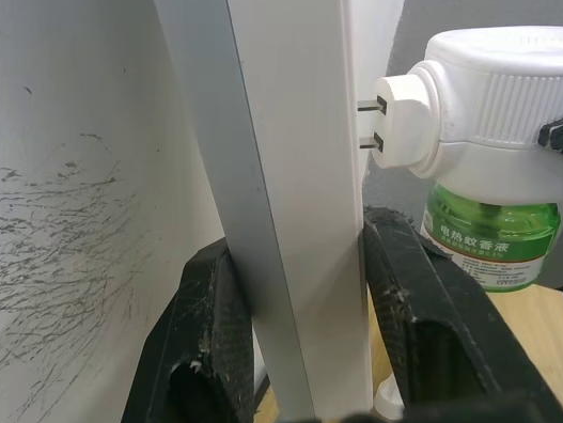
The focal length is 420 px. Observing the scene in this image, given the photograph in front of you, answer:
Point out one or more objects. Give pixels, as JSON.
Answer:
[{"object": "green liquid bottle", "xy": [489, 234]}]

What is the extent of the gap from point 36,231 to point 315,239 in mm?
59

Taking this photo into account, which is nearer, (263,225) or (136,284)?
(263,225)

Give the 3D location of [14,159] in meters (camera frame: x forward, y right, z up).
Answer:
(0.078, -0.051, 0.010)

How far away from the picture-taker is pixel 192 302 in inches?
2.85

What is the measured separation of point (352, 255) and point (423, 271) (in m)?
0.018

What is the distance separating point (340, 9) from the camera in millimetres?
65

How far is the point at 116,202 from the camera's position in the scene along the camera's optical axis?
107mm

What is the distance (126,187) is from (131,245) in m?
0.018

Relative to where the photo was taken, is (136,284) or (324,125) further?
(136,284)

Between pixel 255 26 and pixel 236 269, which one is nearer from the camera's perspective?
pixel 255 26

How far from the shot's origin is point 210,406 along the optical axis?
0.066 metres

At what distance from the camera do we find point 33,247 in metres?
0.088

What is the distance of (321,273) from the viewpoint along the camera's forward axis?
8.5cm

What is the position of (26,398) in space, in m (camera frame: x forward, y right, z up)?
(0.096, -0.060, -0.044)

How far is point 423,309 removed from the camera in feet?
0.206

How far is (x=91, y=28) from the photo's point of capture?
86 millimetres
